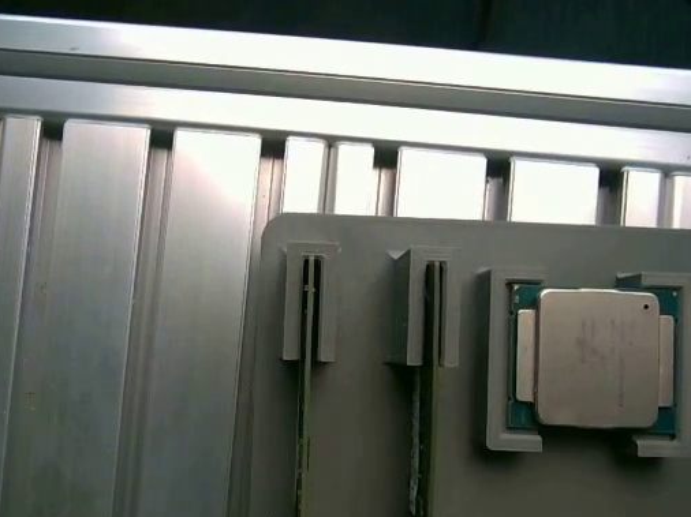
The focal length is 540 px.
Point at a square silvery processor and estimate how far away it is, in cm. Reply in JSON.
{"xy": [596, 333], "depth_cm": 16.4}
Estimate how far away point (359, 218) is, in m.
0.18
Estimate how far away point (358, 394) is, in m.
0.18
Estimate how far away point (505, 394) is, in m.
0.17
